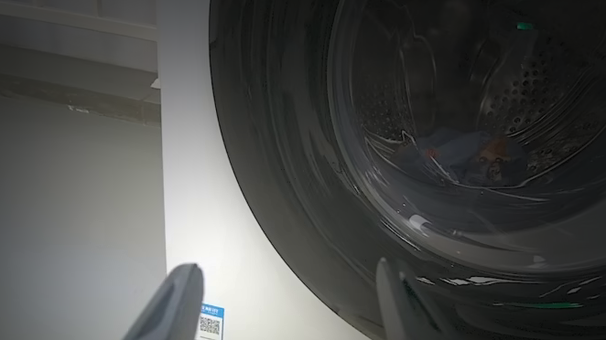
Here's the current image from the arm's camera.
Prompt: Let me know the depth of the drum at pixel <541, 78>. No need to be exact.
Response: 0.39 meters

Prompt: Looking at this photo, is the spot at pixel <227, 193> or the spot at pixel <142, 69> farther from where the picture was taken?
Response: The spot at pixel <142, 69>

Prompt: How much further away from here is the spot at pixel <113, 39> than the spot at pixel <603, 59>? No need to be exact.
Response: 0.80 meters

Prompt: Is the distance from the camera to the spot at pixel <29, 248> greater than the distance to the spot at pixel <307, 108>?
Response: Yes

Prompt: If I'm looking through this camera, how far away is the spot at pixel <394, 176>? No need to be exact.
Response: 0.44 meters

